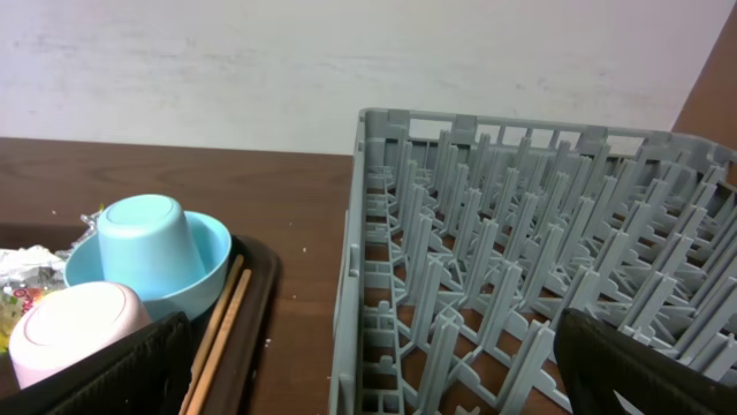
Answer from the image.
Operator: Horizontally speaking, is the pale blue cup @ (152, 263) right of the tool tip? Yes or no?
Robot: No.
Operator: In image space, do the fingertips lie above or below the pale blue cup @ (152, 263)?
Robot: Below.
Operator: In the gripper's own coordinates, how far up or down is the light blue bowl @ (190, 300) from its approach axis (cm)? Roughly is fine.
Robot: Down: 10 cm.
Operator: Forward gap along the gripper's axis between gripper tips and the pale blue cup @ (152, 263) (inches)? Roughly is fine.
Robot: 6 in.
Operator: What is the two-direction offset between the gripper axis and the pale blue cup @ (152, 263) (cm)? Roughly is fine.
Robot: Left: 15 cm; down: 7 cm.
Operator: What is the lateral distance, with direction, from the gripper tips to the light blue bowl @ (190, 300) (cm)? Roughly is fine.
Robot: Left: 13 cm.
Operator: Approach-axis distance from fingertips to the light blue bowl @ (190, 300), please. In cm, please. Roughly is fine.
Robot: 15 cm.
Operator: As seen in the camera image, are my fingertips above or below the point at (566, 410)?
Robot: Above.
